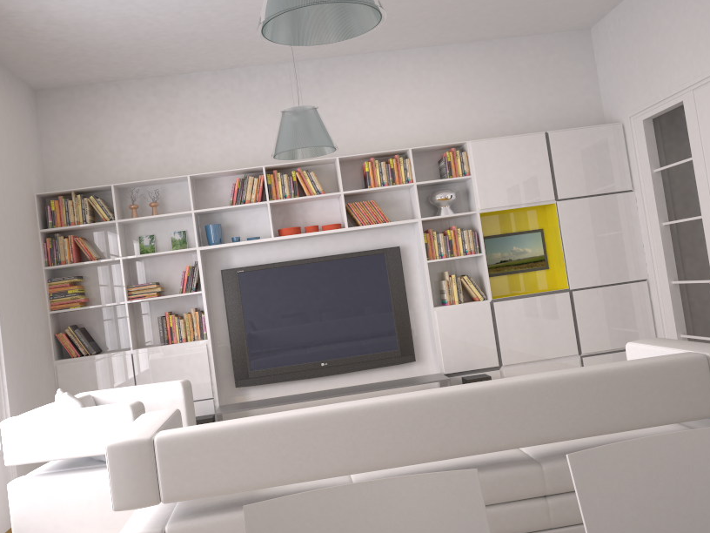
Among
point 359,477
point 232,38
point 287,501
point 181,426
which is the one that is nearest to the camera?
point 287,501

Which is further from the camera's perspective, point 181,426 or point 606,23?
point 606,23

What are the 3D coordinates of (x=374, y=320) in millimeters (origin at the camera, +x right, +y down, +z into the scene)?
(179, 498, 7113)

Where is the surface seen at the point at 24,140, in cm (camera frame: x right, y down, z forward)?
(-285, -108, 659)

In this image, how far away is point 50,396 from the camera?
647 centimetres

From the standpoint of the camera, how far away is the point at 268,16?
257 centimetres

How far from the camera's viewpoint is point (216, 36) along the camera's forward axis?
6289 millimetres

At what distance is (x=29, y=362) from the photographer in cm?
604

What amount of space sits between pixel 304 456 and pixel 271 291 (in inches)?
161

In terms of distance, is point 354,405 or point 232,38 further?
point 232,38

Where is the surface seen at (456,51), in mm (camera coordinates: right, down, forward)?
(985, -2084, 7440)

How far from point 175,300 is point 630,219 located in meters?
4.24

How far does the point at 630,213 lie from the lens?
7.14 m

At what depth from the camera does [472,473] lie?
1571 millimetres

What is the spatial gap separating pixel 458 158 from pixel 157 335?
125 inches

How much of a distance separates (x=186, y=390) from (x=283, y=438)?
2344 mm

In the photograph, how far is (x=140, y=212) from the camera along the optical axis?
704 centimetres

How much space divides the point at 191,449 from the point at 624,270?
5202 mm

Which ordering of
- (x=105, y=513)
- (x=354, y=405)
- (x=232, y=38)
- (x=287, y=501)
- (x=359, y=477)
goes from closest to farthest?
(x=287, y=501), (x=354, y=405), (x=359, y=477), (x=105, y=513), (x=232, y=38)

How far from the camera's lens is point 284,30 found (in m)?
2.86

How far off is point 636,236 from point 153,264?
4.44 meters

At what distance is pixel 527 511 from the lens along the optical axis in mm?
3097

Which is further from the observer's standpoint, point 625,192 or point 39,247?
point 625,192
